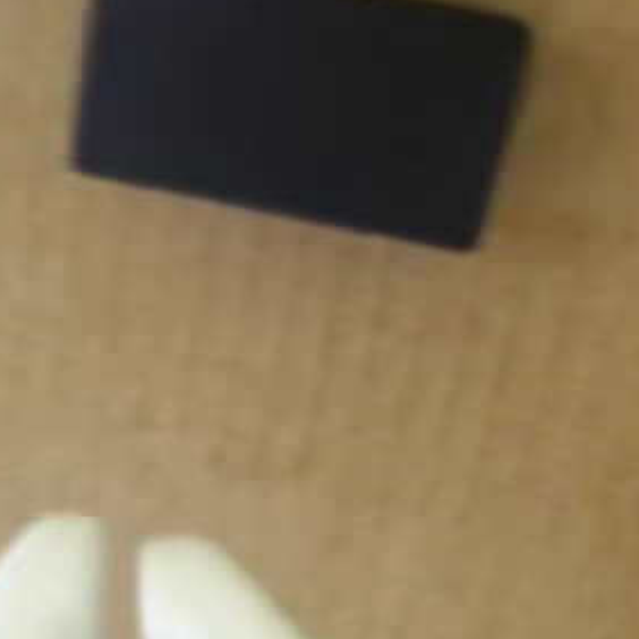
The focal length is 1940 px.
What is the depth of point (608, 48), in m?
0.169
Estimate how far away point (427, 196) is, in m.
0.158
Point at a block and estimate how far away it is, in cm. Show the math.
Location: (300, 94)
Endpoints: (84, 51), (506, 138)
Size in the image = √((506 - 84)² + (138 - 51)²) = 431 px
Real size ≈ 3.5 cm
Depth = focal length · real size / size in the image = 1940 · 3.5 / 431 = 15.8 cm
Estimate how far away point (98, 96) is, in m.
0.157
